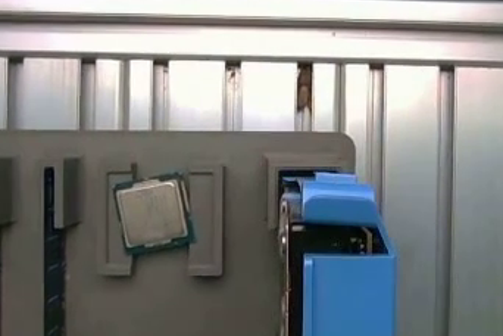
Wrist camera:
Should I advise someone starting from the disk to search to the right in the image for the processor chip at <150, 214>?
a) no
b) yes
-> a) no
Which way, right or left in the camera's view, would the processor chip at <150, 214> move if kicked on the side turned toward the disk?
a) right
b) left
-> b) left
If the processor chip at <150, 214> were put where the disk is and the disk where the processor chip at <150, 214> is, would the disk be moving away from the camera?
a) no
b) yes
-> b) yes
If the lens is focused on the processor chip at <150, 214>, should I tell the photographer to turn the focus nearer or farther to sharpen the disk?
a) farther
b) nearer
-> b) nearer
